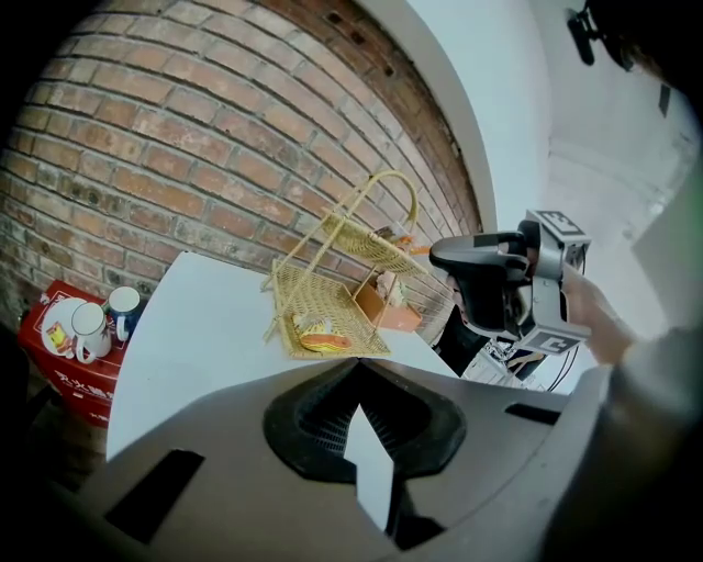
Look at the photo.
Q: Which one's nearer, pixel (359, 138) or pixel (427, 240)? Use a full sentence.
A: Between pixel (427, 240) and pixel (359, 138), the nearer to the camera turns out to be pixel (359, 138).
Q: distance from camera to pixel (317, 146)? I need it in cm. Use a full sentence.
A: Relative to the camera, pixel (317, 146) sits at a depth of 30.1 cm.
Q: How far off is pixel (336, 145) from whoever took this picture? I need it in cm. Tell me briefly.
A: The depth at pixel (336, 145) is 31.8 cm.
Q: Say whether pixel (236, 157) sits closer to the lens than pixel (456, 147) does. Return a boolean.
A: True
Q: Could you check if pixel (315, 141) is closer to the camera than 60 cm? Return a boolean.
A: True
